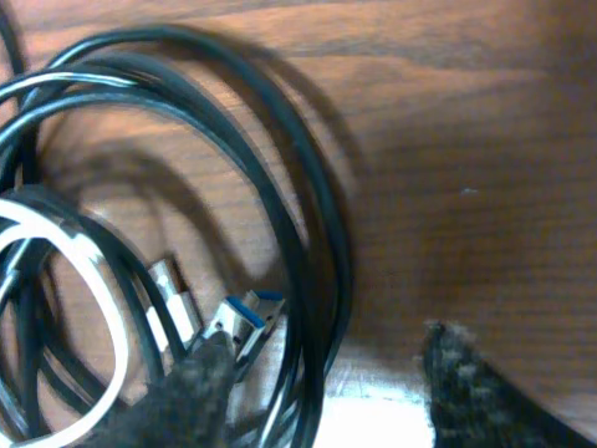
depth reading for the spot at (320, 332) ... 113 mm
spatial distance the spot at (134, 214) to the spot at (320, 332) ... 75 mm
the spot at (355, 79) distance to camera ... 112 mm
